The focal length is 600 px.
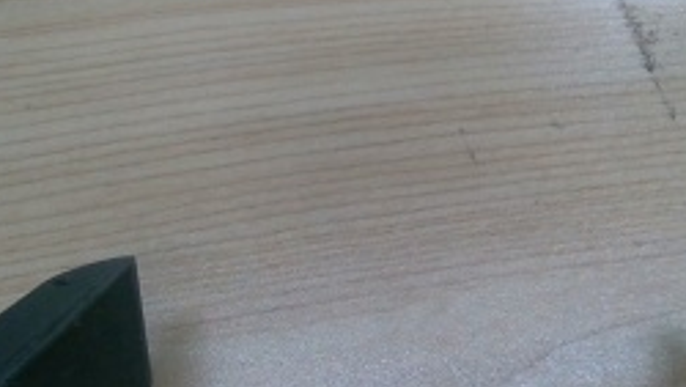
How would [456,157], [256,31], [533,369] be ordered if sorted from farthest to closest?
[256,31], [456,157], [533,369]

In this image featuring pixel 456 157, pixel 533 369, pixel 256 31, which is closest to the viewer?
pixel 533 369

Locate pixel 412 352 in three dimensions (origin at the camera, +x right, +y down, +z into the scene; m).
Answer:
(0.012, 0.027, 0.097)

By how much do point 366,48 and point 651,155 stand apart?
6.3 centimetres

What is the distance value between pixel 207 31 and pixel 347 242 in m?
0.06

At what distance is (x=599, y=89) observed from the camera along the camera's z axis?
4.89 inches

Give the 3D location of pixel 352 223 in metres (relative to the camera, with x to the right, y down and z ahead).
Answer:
(0.002, 0.006, 0.110)

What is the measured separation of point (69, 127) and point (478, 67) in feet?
0.28

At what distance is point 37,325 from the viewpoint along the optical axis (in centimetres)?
6.7

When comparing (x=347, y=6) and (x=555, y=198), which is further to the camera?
(x=347, y=6)

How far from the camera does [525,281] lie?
103 millimetres

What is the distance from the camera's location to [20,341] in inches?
2.52

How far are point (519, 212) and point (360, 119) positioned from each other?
0.122 feet

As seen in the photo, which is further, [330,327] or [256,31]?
[256,31]

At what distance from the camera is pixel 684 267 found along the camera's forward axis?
4.03 inches

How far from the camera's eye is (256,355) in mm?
98

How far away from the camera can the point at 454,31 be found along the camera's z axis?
5.29 inches

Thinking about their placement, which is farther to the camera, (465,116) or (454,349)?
(465,116)

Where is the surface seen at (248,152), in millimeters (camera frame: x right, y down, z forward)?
(-19, -8, 120)

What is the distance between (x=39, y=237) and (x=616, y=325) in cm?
10.4

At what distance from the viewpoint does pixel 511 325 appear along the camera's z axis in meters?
0.10

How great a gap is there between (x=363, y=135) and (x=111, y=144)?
0.166 ft

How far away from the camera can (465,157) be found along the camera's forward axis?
0.384ft
